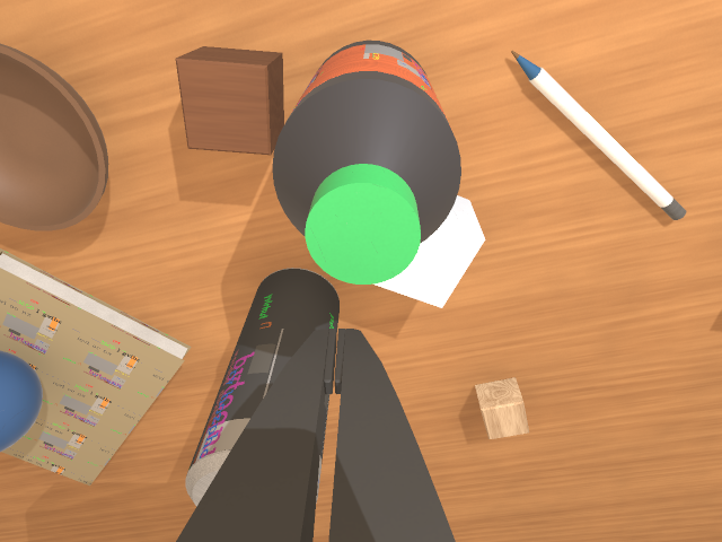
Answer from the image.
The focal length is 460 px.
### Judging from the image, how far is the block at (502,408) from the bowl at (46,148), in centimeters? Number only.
31.0

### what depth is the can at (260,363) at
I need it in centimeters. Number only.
20.9

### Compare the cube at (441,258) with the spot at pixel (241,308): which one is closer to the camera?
cube at (441,258)

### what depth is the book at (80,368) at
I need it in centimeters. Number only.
31.4

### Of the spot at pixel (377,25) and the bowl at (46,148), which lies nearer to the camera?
spot at pixel (377,25)

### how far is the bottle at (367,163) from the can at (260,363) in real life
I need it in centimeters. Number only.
12.0

